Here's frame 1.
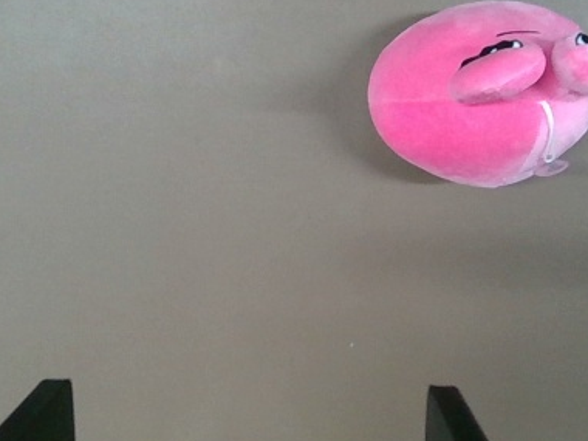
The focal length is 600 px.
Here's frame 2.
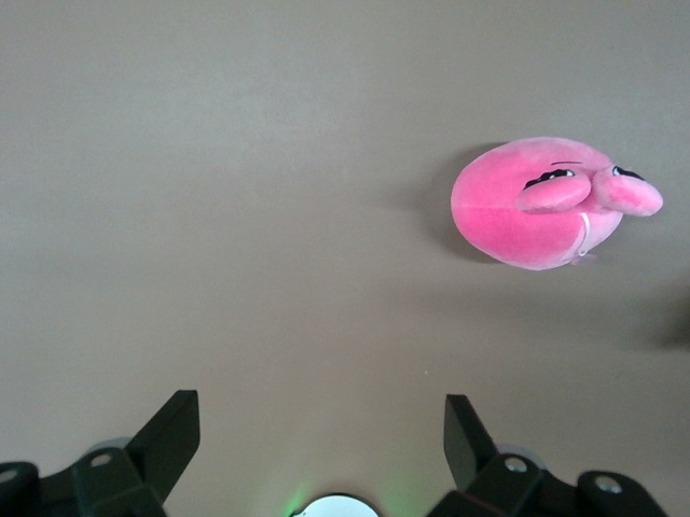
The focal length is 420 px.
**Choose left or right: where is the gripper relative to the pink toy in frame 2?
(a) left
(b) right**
(a) left

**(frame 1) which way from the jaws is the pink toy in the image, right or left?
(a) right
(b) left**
(a) right

